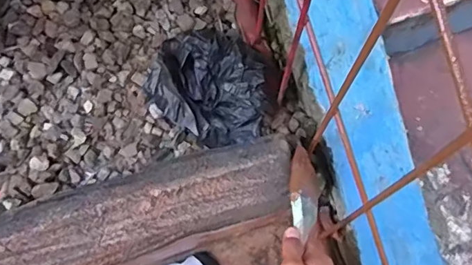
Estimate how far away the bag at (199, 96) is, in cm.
75.5
